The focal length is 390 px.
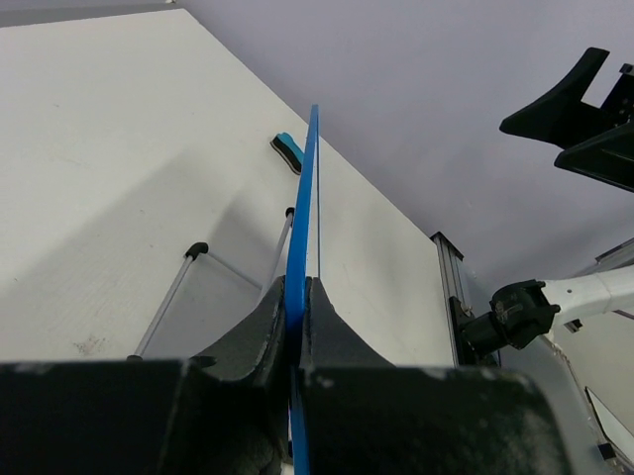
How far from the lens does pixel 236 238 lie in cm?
43.1

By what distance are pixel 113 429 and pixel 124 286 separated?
0.31 metres

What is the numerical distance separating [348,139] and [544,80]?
1.268 feet

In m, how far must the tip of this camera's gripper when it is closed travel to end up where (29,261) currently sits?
0.23

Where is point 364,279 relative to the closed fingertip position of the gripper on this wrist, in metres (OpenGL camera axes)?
(0.077, -0.038, -0.424)

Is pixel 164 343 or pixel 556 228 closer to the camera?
pixel 164 343

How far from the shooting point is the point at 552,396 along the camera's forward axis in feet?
2.77

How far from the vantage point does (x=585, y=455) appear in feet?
2.53

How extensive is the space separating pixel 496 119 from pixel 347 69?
0.31 metres

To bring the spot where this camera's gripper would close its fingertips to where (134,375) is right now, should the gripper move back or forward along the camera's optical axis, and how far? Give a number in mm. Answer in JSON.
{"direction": "back", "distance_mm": 116}

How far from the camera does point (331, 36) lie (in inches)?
29.20

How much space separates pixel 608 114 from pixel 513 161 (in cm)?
44.4

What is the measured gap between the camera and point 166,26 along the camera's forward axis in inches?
24.17

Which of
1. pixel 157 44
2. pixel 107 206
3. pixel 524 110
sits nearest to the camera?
pixel 107 206

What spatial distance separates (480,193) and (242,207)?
0.60 metres

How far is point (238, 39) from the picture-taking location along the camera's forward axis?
77.0 cm

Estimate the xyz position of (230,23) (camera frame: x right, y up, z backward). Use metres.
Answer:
(-0.166, 0.429, -0.757)

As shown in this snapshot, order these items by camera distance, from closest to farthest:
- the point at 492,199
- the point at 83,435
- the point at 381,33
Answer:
the point at 83,435, the point at 381,33, the point at 492,199

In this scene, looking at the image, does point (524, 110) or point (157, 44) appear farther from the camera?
point (157, 44)

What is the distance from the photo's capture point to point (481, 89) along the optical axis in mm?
748

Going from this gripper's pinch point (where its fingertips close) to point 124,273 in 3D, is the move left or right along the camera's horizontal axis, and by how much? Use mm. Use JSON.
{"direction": "left", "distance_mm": 150}

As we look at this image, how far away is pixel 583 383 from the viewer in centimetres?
151.9

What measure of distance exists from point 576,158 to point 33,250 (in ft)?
1.44

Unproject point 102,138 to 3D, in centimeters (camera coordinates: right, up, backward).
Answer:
(-21.0, 10.2, -38.1)

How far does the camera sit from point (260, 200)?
1.663 feet

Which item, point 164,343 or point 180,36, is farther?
point 180,36

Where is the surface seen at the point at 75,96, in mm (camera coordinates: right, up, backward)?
(-241, 147, -388)
